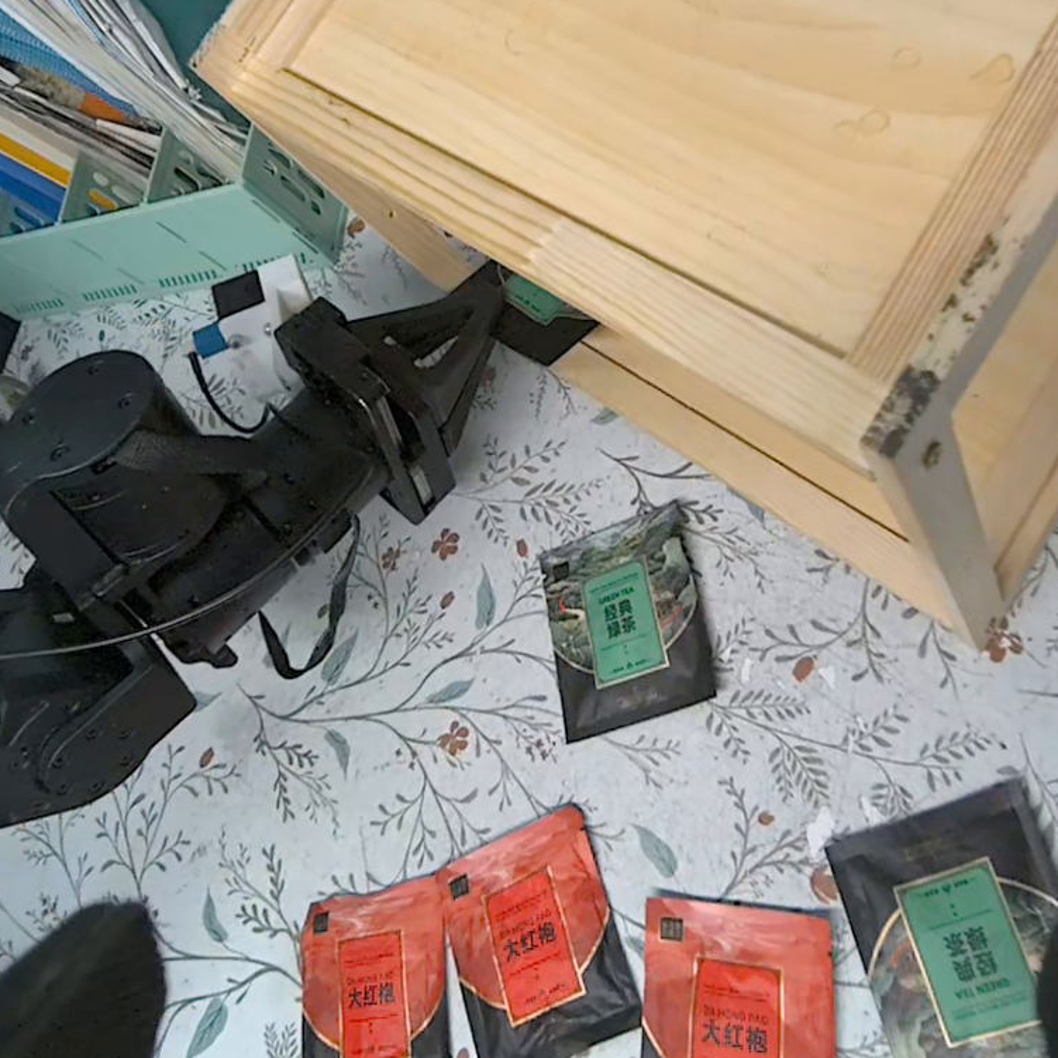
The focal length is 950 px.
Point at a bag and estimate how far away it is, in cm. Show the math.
Position in the image: (738, 969)
Endpoints: (648, 1046), (835, 1054)
Apparent size = sqrt((835 - 648)^2 + (1054 - 1046)^2) = 187 px
True size: about 7.5 cm
Depth = focal length * true size / apparent size = 950 * 7.5 / 187 = 38.1 cm
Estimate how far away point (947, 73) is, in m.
0.243
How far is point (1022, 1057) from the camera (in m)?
0.336
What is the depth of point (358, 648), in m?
0.521
